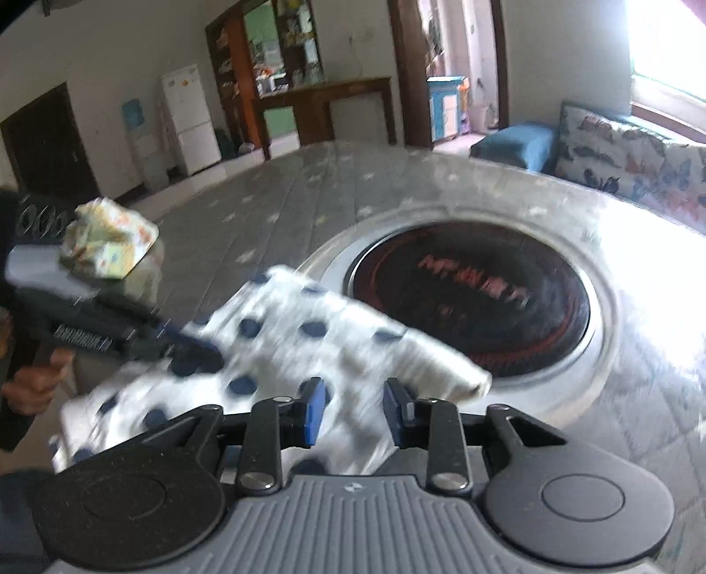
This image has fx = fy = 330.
What depth does the camera see pixel <252, 173> at, in m? 0.675 m.
Let me know the depth of pixel <347, 87>. I need it in m. 1.907 m.
Judge whether pixel <632, 231> lies more than 0.19 m away from the camera. True or false? True.
Pixel <129, 417> vs pixel <503, 141>: is the first one nearer the camera? True or false? True.
What's the camera depth reading for pixel <112, 89>, in m? 2.581 m.
What's the 3D distance pixel <503, 141> to pixel <632, 231>, in m? 0.981 m.
